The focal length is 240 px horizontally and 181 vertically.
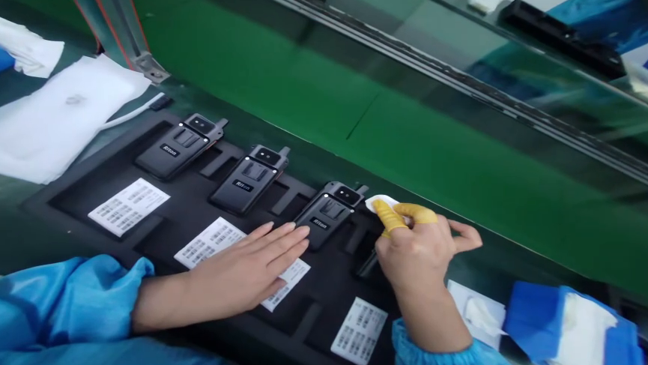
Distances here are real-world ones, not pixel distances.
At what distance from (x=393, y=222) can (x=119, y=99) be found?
1.419ft

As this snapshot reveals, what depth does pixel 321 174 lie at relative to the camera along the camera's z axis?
0.398 meters

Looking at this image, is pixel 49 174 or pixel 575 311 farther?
pixel 575 311

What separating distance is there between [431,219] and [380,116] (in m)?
0.326

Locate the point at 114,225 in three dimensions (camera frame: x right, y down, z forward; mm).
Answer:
(-253, 69, 260)

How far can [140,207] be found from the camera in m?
0.276

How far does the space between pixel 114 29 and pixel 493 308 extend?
74.3 centimetres

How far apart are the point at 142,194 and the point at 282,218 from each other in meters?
0.189

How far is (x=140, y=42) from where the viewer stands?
0.886ft

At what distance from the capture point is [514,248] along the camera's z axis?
52.0cm

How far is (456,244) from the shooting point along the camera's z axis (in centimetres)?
29.8

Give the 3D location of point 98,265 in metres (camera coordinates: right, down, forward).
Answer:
(-0.213, 0.105, 0.208)

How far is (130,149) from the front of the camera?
26.9 centimetres

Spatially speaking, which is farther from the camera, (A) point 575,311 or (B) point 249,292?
(A) point 575,311

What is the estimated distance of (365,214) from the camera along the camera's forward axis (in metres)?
0.366

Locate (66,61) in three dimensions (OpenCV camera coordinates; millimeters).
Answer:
(-392, -244, 273)

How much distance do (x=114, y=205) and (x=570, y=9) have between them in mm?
1744

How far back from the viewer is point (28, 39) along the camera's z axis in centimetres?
25.0

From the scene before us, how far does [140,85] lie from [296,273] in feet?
1.391

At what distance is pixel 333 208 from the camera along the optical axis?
1.087ft
